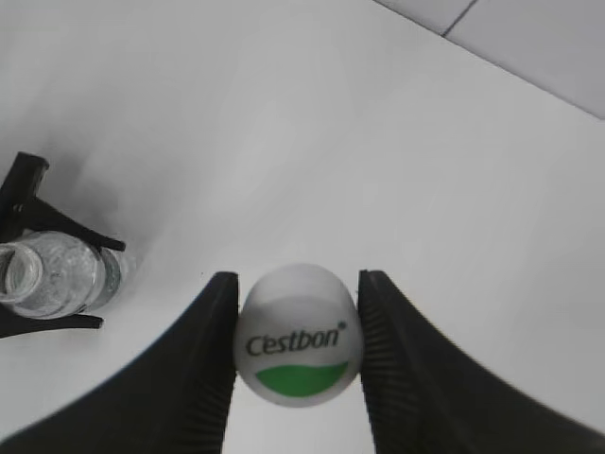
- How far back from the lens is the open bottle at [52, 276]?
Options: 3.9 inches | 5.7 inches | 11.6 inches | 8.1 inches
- 11.6 inches
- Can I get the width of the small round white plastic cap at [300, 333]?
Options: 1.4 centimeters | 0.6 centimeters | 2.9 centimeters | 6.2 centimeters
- 2.9 centimeters
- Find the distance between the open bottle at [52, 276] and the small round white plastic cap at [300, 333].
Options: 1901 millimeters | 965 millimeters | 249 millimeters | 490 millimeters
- 249 millimeters
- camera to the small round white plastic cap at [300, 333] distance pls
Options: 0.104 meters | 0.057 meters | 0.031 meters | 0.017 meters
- 0.104 meters
